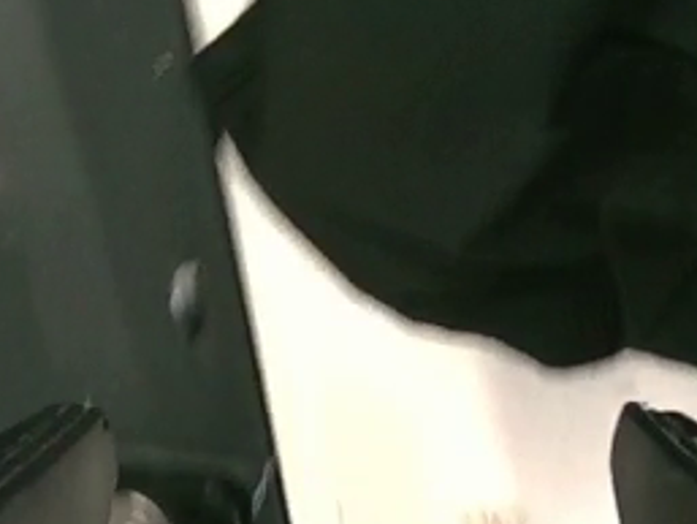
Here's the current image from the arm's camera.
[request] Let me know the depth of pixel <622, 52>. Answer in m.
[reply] 0.201
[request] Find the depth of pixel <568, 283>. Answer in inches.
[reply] 9.0
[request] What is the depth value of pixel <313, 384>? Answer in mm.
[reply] 279
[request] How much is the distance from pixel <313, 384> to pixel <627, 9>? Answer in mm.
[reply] 130
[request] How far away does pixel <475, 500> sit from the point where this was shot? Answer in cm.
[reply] 27.7
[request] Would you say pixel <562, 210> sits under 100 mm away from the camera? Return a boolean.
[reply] false
